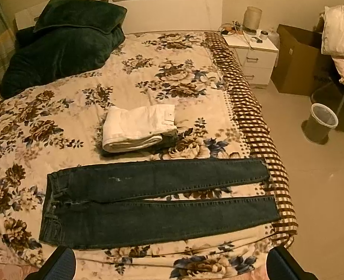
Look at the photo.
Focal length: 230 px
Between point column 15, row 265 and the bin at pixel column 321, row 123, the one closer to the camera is point column 15, row 265.
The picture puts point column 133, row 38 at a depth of 1747 millimetres.
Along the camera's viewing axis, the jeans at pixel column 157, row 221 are 753 millimetres out.
